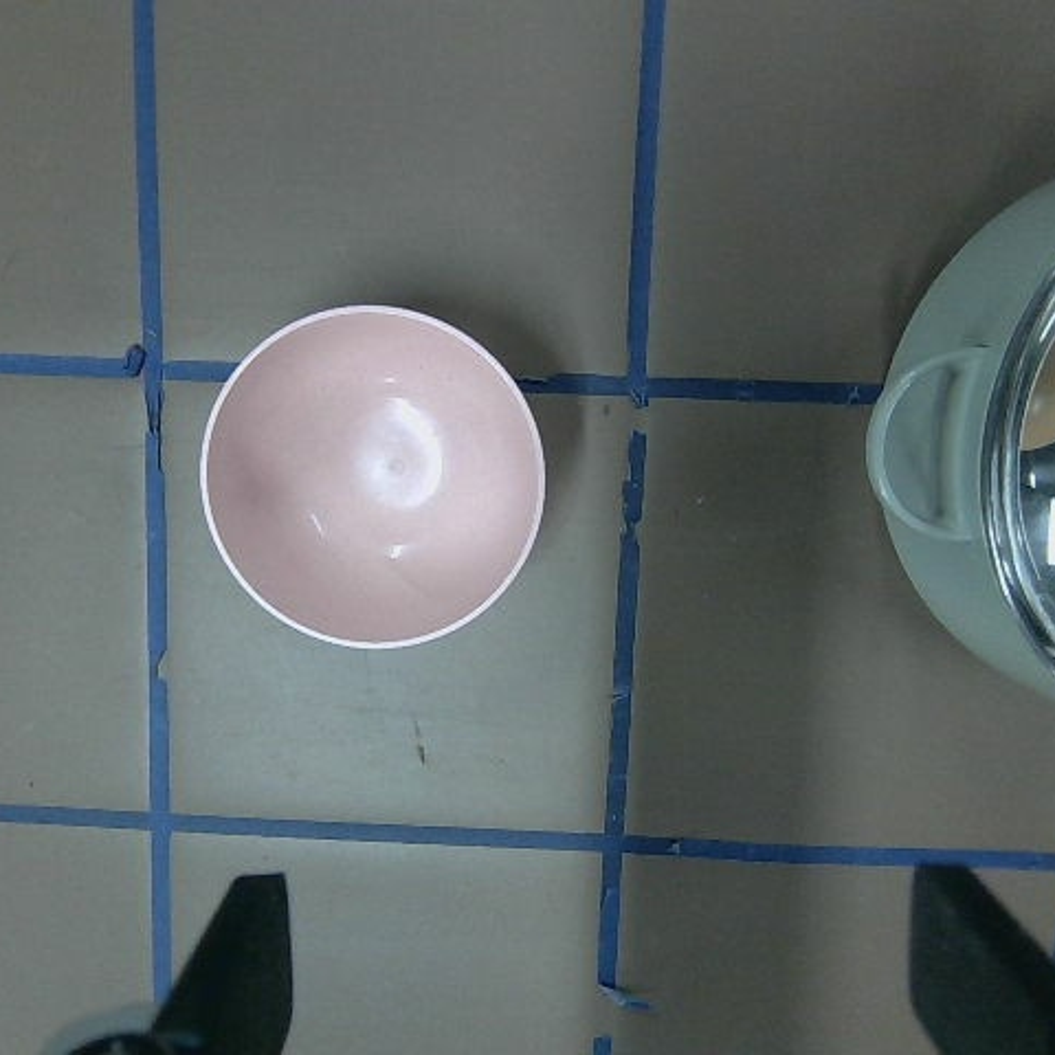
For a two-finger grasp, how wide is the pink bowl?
~14.9 cm
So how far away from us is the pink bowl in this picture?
~50.0 cm
